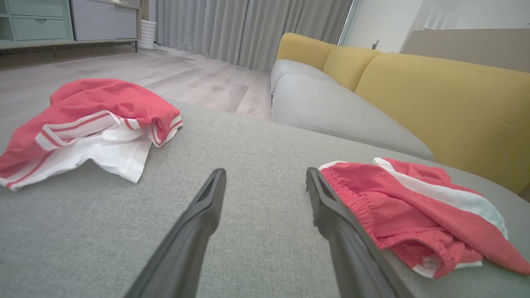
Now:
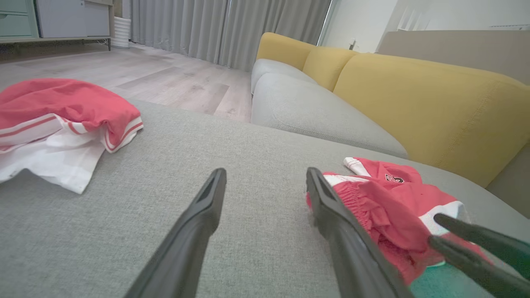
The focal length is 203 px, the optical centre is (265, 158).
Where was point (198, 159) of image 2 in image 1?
[234, 155]
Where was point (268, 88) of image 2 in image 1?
[290, 89]
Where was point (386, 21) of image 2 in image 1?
[412, 20]
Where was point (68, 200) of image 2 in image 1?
[125, 188]
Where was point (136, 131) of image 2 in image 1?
[177, 128]
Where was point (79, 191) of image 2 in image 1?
[135, 180]
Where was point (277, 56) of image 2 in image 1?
[296, 57]
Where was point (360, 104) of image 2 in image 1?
[384, 105]
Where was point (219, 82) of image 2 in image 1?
[239, 83]
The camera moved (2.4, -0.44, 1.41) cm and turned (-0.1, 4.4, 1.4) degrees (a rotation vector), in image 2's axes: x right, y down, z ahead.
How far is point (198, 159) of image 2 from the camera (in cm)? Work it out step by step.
In image 1: (234, 155)
Lens distortion: small
With the camera's turn undone = (234, 155) rotated by (0.1, -4.4, -1.4) degrees = (218, 156)
Disparity in x = 218 - 198 = 20 px
Pixels from centre = 218 - 265 = -47 px
Depth = (focal length · move right - pixels from centre · move ahead) / disparity = (203 · 2.4 - (-47) · 1.41) / 20 = (487.2 - (-66.27)) / 20 = 553.47 / 20 = 27.7 cm
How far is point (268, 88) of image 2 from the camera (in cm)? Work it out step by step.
In image 1: (290, 89)
Lens distortion: small
With the camera's turn undone = (290, 89) rotated by (0.1, -4.4, -1.4) degrees = (273, 89)
Disparity in x = 273 - 268 = 5 px, too small to triangulate
Depth ≈ 105.3 cm
